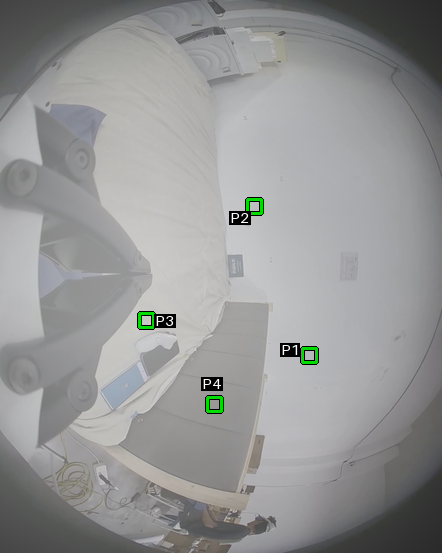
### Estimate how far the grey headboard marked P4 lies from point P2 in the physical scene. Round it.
119cm

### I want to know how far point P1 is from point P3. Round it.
145cm

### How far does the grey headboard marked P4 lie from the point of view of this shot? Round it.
37cm

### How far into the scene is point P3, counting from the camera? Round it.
42cm

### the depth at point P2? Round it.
113cm

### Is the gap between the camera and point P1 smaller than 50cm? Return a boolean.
false

